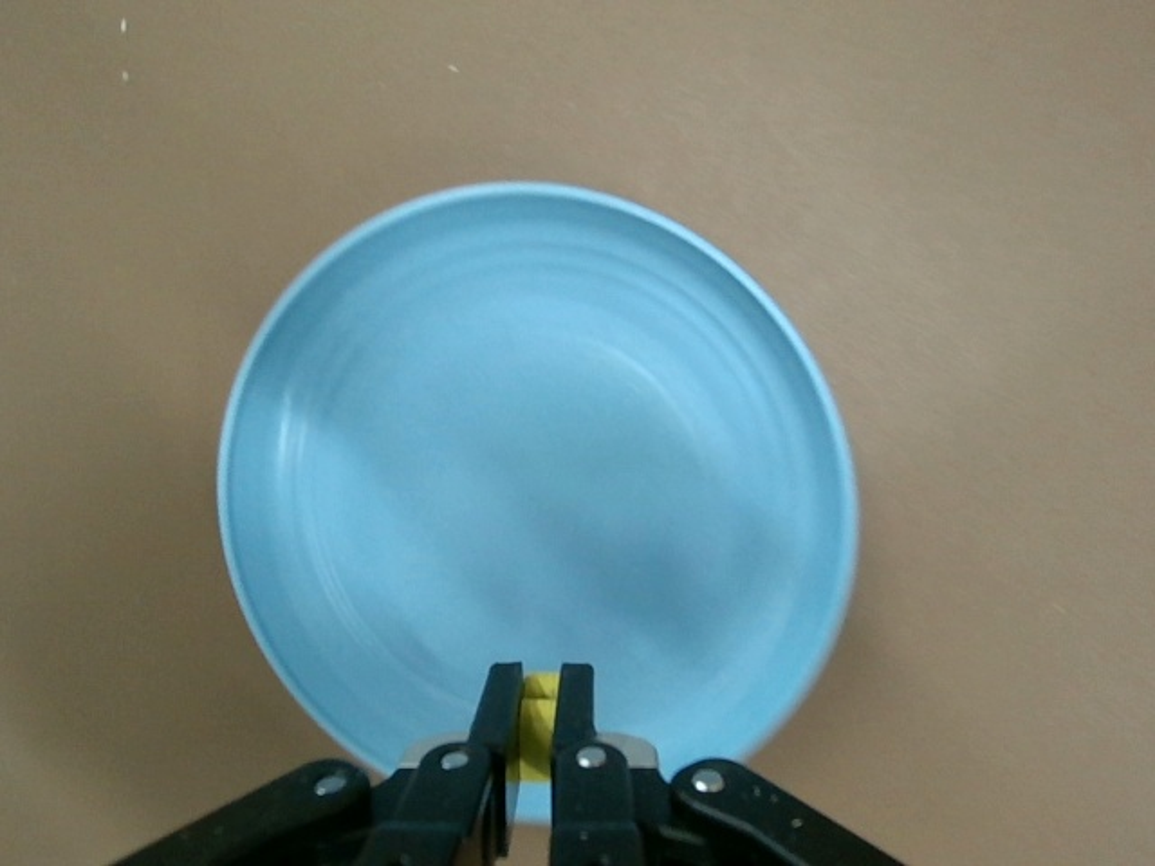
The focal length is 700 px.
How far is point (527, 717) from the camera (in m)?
0.15
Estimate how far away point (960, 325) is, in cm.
21.0
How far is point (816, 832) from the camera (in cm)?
9.7
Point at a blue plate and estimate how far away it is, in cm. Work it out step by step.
Pixel: (531, 433)
Edge pixels: (219, 476), (852, 476)
Span in the image = 852 − 219 = 633 px
True span ≈ 19.3 cm
Depth = focal length × true span / span in the image = 700 × 19.3 / 633 = 21.3 cm
